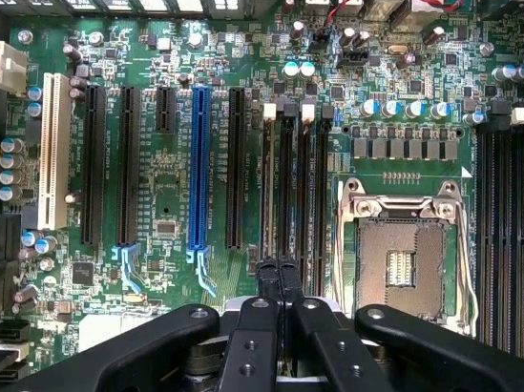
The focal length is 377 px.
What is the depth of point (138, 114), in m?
0.21
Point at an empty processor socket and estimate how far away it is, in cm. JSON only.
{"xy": [401, 264], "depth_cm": 21.3}
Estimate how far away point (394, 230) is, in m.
0.21
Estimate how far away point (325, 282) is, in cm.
21.2
